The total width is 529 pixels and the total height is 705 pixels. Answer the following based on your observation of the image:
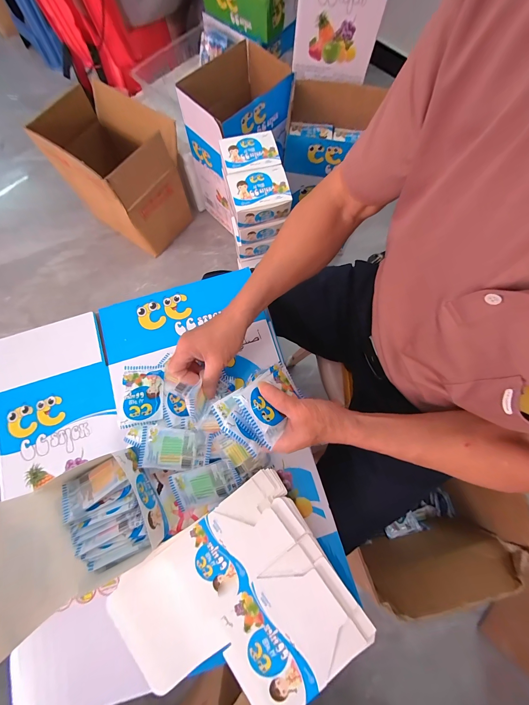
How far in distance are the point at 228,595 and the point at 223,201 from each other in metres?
1.11

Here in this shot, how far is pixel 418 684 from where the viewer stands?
76.5 centimetres

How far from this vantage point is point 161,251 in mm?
1120

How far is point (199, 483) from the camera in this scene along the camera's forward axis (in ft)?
1.35

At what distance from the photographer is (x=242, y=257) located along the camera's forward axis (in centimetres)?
82.9

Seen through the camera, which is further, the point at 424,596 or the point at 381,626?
the point at 381,626

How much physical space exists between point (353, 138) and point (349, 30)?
22.8 centimetres

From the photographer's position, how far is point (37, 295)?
1055 mm

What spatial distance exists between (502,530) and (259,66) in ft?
5.24

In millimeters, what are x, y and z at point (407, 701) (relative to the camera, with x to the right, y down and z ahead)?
(398, 973, 744)

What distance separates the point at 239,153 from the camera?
2.205ft

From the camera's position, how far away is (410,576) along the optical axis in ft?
1.99

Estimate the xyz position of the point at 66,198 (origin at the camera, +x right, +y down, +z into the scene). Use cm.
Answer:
(-90.5, -70.5, 121.9)

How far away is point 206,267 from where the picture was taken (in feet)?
3.88

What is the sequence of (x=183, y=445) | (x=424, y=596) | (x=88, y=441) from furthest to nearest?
(x=424, y=596) > (x=88, y=441) > (x=183, y=445)

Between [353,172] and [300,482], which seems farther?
[300,482]

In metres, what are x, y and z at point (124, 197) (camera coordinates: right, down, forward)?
(-0.448, -0.495, 0.853)

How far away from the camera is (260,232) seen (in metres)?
0.74

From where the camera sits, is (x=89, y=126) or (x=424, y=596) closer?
(x=424, y=596)

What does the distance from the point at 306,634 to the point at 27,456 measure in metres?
0.49

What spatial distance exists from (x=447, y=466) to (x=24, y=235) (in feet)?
5.49

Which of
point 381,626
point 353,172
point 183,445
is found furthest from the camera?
point 381,626

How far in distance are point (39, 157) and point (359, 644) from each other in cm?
180.2
